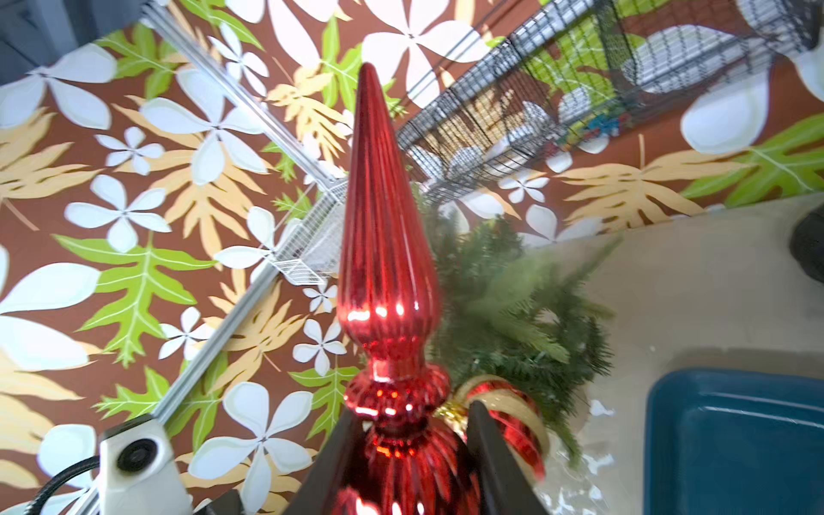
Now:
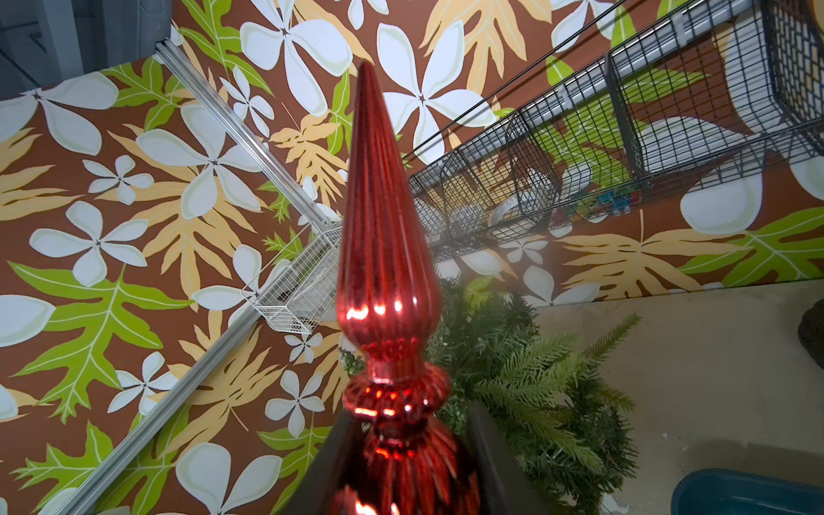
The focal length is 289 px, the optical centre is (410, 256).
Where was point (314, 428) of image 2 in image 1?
[339, 368]
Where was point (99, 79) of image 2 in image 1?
[95, 51]
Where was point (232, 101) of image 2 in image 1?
[224, 60]
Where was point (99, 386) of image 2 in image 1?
[149, 337]
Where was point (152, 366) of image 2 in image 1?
[189, 319]
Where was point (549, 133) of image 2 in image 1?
[543, 60]
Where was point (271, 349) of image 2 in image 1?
[292, 301]
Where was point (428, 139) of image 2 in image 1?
[421, 79]
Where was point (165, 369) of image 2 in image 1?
[202, 321]
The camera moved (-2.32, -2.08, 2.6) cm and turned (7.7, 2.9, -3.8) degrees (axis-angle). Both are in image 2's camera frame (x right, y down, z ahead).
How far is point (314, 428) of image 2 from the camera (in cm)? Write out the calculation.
In image 1: (339, 368)
Lens distortion: small, but non-square pixels can throw off triangulation
Depth ≈ 73.3 cm
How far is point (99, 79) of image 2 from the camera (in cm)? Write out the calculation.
In image 1: (95, 51)
Lens distortion: small, but non-square pixels can throw off triangulation
Depth ≈ 58.4 cm
